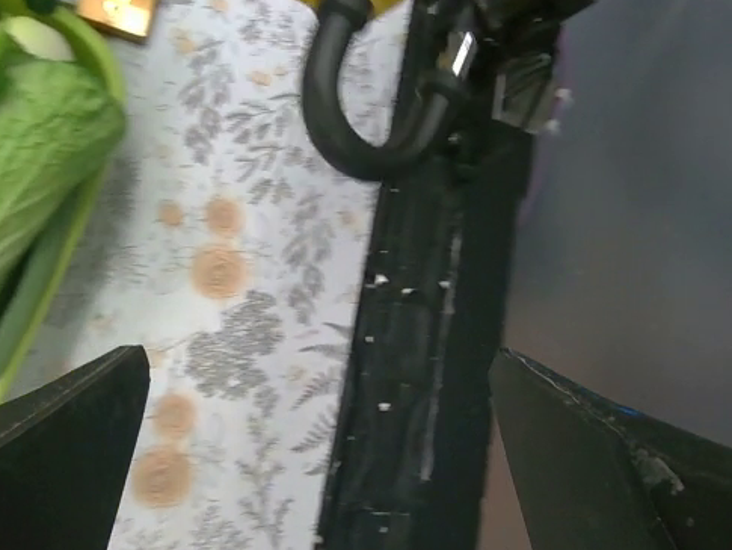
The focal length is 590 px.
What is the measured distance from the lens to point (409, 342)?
472 mm

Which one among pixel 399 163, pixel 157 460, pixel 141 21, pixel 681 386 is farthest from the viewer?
pixel 681 386

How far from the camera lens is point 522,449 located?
0.426 feet

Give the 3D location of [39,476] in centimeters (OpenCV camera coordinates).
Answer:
(-5.2, 3.2, 9.0)

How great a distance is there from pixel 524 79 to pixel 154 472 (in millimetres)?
419

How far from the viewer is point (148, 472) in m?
0.380

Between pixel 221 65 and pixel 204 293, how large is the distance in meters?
0.181

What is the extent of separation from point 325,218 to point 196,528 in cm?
24.2

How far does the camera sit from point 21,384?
0.362 metres

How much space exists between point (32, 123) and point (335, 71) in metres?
0.224

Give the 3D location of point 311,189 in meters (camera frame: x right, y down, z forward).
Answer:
(-0.043, -0.067, 0.464)

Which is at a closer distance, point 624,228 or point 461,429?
point 461,429

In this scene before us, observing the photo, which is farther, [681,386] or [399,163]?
[681,386]

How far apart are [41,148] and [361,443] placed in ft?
0.960

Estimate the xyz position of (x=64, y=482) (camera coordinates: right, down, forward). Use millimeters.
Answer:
(-53, 36, 98)

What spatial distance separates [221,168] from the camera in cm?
44.1

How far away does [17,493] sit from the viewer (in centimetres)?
8.3

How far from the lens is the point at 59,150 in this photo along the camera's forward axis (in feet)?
0.902

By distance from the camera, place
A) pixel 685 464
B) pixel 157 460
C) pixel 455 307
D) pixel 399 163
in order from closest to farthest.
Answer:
pixel 685 464, pixel 399 163, pixel 157 460, pixel 455 307

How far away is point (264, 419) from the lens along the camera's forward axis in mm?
415

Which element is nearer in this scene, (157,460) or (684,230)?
(157,460)

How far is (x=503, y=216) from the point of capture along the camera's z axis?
0.525 meters

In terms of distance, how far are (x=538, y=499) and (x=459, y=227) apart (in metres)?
0.398
